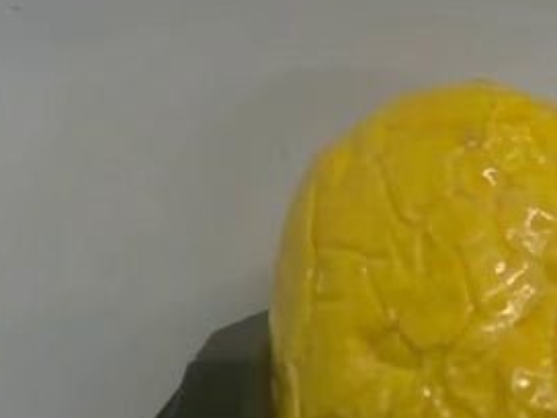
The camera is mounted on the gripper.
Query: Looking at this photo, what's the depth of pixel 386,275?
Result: about 0.070 m
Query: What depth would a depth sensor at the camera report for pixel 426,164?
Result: about 0.074 m
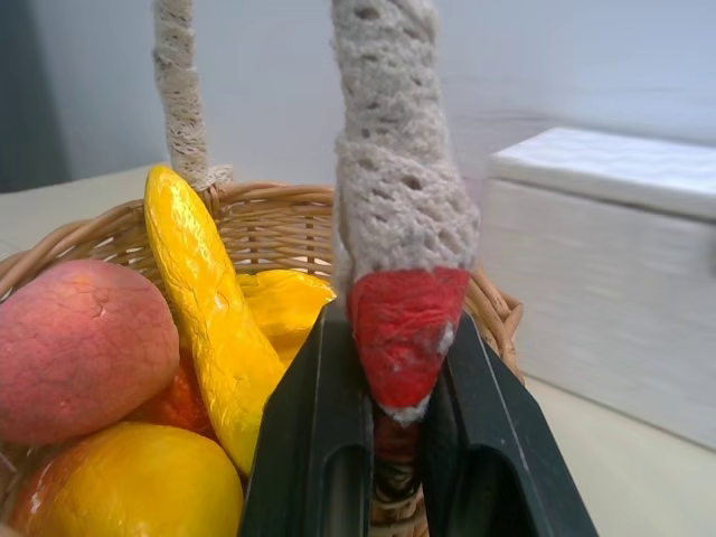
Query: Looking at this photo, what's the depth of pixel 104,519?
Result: about 0.121 m
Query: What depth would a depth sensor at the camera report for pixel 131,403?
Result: about 0.156 m
